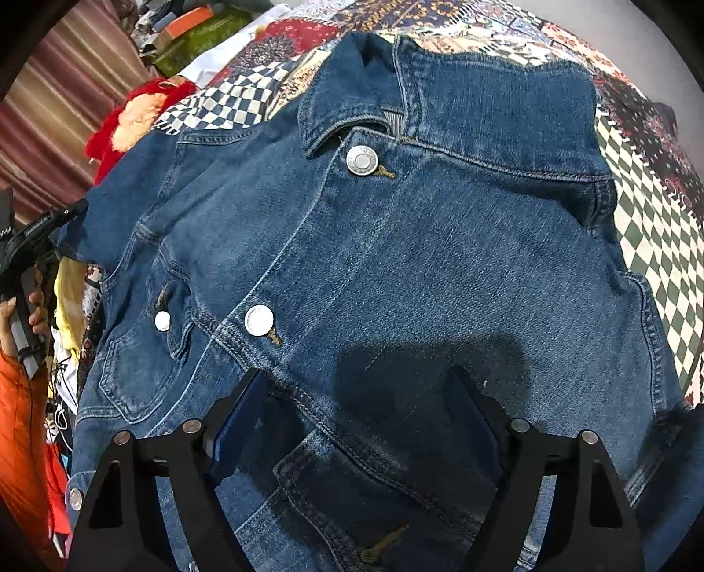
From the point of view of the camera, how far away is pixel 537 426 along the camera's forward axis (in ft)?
0.30

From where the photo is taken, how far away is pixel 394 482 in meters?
0.10

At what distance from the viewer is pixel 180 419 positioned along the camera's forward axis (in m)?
0.13

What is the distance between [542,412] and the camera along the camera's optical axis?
0.09 meters

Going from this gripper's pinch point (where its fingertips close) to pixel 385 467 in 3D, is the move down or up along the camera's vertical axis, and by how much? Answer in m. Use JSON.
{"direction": "down", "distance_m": 0.041}

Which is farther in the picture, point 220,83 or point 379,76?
point 220,83

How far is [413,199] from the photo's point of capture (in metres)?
0.12

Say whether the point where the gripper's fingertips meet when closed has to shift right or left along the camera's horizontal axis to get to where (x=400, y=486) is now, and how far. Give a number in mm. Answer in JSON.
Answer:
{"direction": "right", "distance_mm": 19}

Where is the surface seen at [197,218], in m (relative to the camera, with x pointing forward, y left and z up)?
(0.186, 0.128, 0.063)

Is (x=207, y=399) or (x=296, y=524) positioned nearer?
(x=296, y=524)

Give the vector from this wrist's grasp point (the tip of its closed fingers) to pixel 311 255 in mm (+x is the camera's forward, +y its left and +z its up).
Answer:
(5, 23, 57)

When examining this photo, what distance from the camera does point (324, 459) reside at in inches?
4.35

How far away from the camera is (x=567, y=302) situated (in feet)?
0.33

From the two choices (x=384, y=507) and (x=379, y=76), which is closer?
(x=384, y=507)

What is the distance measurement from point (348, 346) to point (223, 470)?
7.6 cm

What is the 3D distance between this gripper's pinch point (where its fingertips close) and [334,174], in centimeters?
10.3

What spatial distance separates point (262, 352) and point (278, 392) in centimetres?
2.2

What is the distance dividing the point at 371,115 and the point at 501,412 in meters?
0.15

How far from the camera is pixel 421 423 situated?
0.11 metres

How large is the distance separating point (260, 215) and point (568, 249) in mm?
173

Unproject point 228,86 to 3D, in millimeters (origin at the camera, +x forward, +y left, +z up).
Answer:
(229, 156, 258)

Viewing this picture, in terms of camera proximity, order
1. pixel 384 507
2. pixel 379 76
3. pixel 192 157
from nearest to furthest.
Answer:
1. pixel 384 507
2. pixel 379 76
3. pixel 192 157

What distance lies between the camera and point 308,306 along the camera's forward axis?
12.9cm

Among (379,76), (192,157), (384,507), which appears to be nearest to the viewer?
(384,507)

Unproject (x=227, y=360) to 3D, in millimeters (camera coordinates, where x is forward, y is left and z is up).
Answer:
(129, 67, -34)

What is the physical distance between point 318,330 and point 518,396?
0.10 m

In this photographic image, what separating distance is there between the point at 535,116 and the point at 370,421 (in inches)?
6.62
